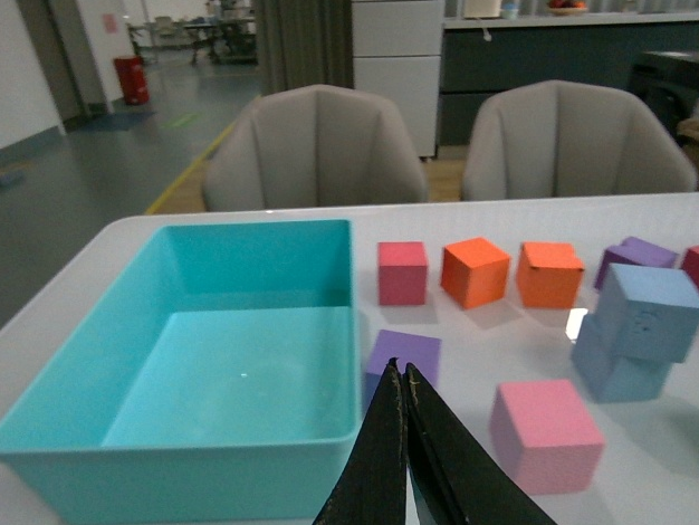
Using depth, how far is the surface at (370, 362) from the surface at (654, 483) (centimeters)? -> Close to 24.3 centimeters.
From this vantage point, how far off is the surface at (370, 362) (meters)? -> 0.381 meters or so.
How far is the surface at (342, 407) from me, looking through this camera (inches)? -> Somewhere near 16.5 inches.
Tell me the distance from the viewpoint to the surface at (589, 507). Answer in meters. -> About 0.332 meters from the camera.
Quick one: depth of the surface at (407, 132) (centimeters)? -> The surface at (407, 132) sits about 94.8 centimeters away.
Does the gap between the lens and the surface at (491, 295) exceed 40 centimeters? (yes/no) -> yes
